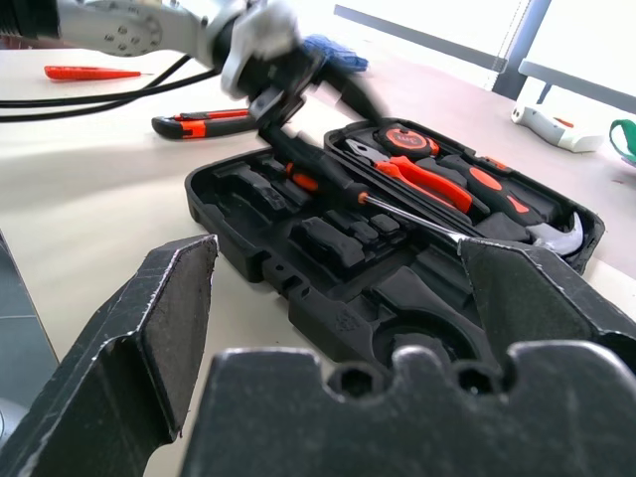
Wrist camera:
Is it the case that the surface at 455,322 lies farther from the camera than the surface at 533,332? (yes/no)
Answer:
yes
Of the surface at 41,213 and the surface at 564,294, which lies nearer to the camera?
Answer:
the surface at 564,294
How much further away from here is the surface at 402,31 than the surface at 120,215? No need to be exact.
Answer:
689 millimeters
Roughly how far is the surface at 135,304 from the surface at 533,332 in the actual scene? No need to be exact.
Answer:
68 millimeters
Guess how far the surface at 135,304 is from the lens. No need to be exact.
Answer:
62 millimeters
